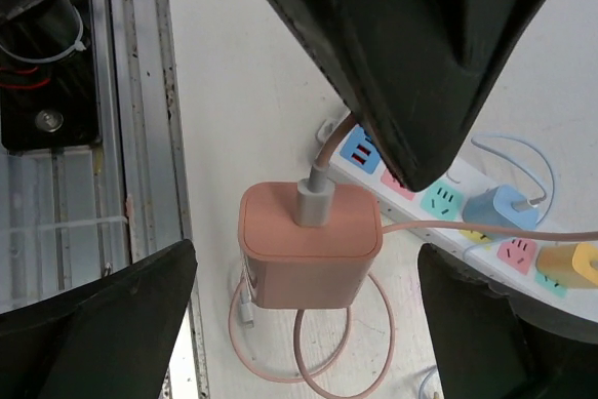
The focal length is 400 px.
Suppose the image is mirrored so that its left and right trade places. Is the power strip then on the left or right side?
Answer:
Left
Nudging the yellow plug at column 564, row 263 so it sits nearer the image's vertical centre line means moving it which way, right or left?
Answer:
Left
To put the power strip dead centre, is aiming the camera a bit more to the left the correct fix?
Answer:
No
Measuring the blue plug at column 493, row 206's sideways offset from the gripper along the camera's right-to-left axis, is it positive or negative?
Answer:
Negative
